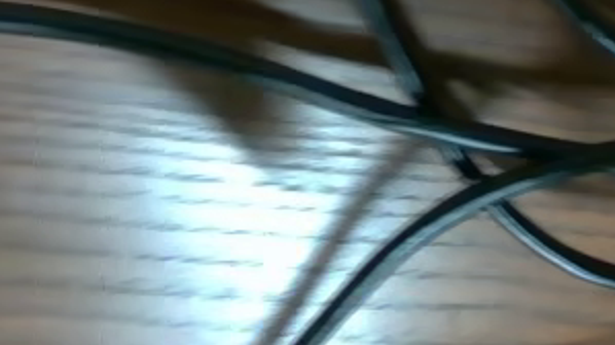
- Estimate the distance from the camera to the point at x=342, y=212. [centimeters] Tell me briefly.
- The scene depth at the point at x=342, y=212 is 12.8 cm.
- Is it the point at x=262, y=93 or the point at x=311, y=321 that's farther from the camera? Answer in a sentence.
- Comparing the point at x=311, y=321 and the point at x=262, y=93, the more distant object is the point at x=311, y=321.
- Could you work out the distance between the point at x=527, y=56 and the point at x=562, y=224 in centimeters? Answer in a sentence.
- distance from the point at x=527, y=56 to the point at x=562, y=224 is roughly 3.8 cm
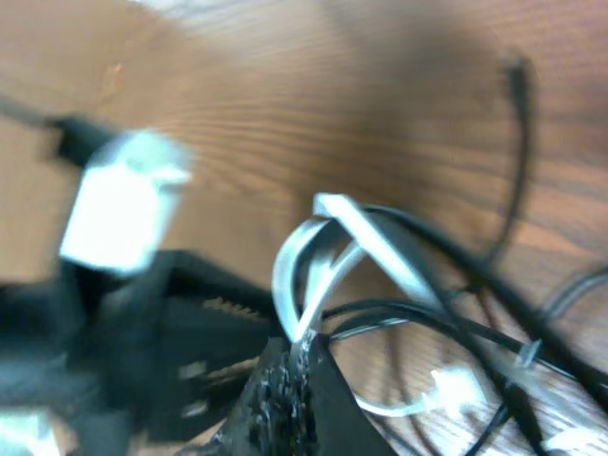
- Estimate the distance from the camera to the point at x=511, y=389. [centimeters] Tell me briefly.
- The scene depth at the point at x=511, y=389 is 18.1 cm.
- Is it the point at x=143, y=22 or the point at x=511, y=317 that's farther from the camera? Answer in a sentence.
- Comparing the point at x=511, y=317 and the point at x=143, y=22, the more distant object is the point at x=143, y=22.
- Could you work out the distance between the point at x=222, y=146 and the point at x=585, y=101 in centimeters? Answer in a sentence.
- distance from the point at x=222, y=146 to the point at x=585, y=101 is roughly 31.5 cm
